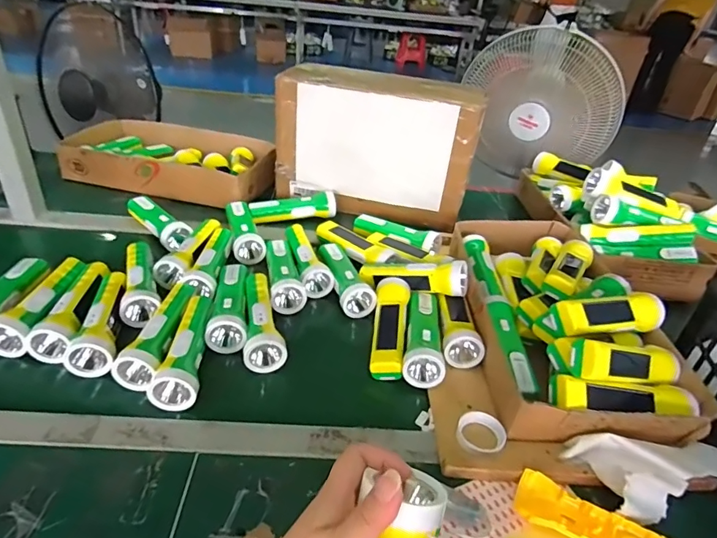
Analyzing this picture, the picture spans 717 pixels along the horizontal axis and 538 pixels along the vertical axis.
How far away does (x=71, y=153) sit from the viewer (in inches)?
38.21

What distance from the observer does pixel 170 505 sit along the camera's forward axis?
0.44 meters

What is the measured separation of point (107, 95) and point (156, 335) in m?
0.94

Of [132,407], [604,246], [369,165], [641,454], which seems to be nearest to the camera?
[641,454]

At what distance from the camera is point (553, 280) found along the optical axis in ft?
2.14

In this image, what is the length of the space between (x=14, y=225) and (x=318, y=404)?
2.236 feet

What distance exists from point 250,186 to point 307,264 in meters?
0.30

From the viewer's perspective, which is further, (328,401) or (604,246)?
(604,246)

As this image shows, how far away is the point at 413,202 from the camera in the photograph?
0.95m

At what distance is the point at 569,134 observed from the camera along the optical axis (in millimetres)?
1167

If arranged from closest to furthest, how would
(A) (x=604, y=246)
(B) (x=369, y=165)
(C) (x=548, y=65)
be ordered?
(A) (x=604, y=246) → (B) (x=369, y=165) → (C) (x=548, y=65)

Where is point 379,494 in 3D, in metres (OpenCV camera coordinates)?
(0.011, 0.126, 0.257)

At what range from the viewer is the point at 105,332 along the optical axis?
0.58 m

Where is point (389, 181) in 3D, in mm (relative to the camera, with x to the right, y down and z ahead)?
(63, -180, 944)

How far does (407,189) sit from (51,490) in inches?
29.15

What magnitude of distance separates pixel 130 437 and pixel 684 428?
0.60 metres

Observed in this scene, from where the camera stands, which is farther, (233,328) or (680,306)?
(680,306)

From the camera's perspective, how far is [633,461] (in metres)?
0.48

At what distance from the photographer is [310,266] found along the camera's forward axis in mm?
726

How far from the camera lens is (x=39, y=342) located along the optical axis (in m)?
0.56

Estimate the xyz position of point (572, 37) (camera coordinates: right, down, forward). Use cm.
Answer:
(49.6, -53.8, 106.9)

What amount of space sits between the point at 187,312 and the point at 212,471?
0.23 m

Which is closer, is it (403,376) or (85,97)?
(403,376)
